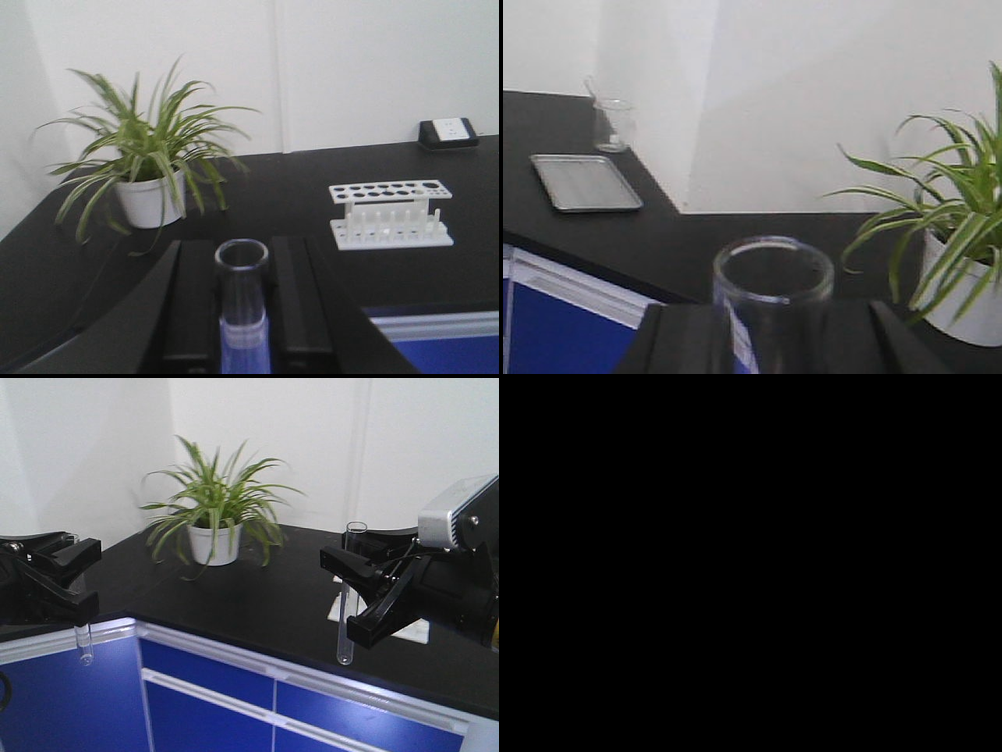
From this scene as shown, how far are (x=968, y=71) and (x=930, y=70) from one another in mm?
98

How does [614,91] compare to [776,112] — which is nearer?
[776,112]

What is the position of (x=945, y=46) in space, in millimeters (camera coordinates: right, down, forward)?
(367, -268, 1188)

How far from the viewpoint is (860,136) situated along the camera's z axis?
1.185 metres

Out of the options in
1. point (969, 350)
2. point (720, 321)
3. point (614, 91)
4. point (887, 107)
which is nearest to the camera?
point (720, 321)

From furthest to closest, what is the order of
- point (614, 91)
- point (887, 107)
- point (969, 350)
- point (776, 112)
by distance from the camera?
1. point (614, 91)
2. point (887, 107)
3. point (776, 112)
4. point (969, 350)

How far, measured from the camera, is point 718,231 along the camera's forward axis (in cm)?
105.1

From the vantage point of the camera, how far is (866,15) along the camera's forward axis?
1.086 meters

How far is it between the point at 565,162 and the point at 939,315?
28.03 inches

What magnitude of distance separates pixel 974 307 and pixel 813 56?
487mm

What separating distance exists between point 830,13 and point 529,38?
2.715 ft

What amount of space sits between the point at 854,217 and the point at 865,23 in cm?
37.4

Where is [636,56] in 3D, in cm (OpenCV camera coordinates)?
(-24.1, -27.4, 131.6)

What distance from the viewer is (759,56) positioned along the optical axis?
1.027 m

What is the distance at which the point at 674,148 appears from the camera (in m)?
1.125

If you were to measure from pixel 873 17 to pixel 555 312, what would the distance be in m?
0.717

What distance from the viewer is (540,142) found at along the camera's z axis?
4.148 ft

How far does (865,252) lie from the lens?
3.567 feet

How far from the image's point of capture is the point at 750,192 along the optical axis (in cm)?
112.6

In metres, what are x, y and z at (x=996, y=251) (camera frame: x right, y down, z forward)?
(0.297, 0.079, 0.764)

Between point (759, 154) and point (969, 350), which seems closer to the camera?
point (969, 350)

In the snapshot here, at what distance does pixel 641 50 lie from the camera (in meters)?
1.290

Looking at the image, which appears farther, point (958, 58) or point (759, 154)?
point (958, 58)
